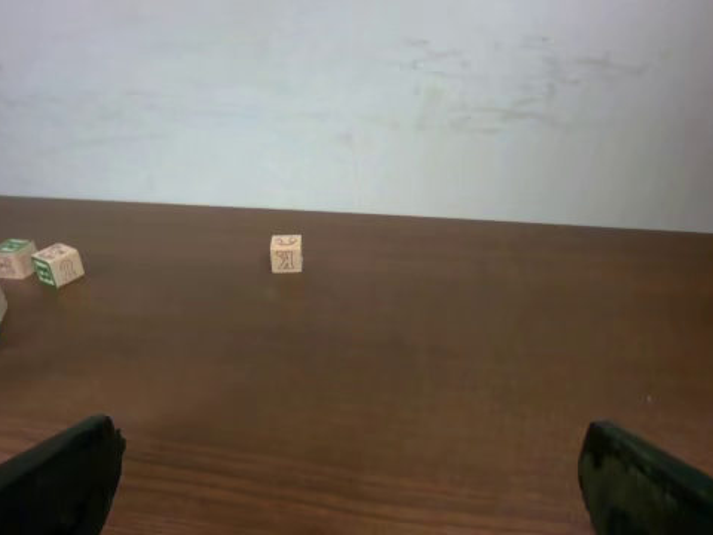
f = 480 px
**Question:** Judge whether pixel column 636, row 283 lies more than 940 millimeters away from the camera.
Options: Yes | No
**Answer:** No

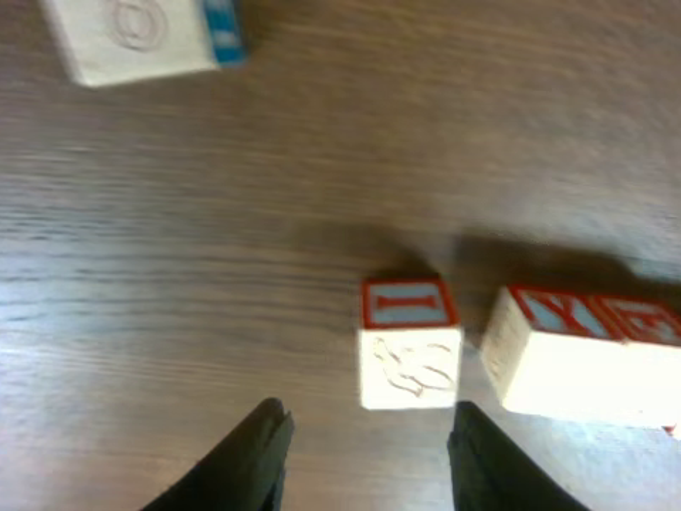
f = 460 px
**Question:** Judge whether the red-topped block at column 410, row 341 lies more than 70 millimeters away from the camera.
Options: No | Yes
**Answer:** Yes

